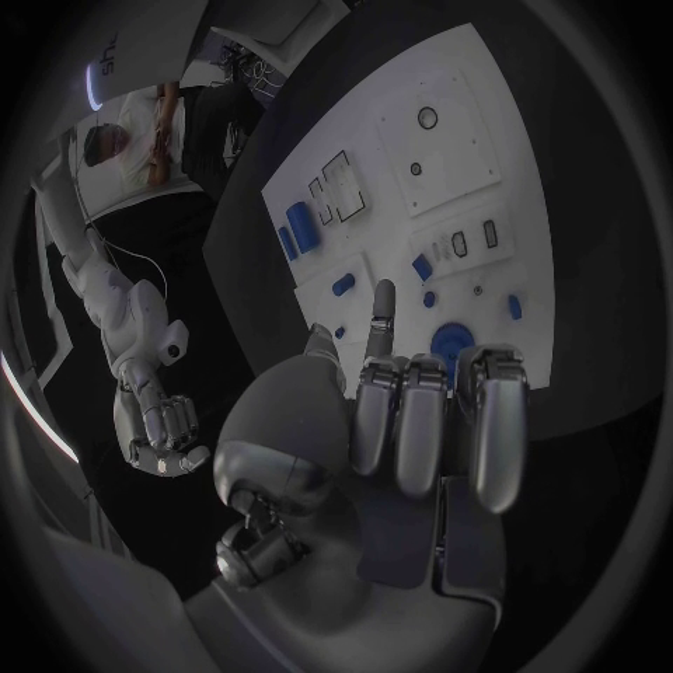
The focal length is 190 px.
the spot at pixel (281, 225) range from camera:
31.3 centimetres
the spot at pixel (289, 147) range from camera:
25.1 centimetres
the spot at pixel (497, 191) range from camera:
14.0 centimetres
the spot at pixel (387, 212) range from camera:
21.8 centimetres
the spot at pixel (435, 248) range from camera:
19.8 centimetres
